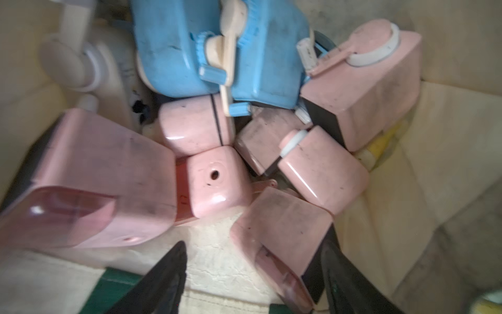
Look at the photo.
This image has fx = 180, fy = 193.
How far should the hand move laterally to line up with the pink pencil sharpener at <91, 194>? From here, 86 mm to the left.
The pink pencil sharpener at <91, 194> - up or down from the tool axis in the wrist image? Up, toward the pink pencil sharpener at <91, 194>.
How far ahead along the tool axis is the pink pencil sharpener at <91, 194> from the TCP? Approx. 11 mm.
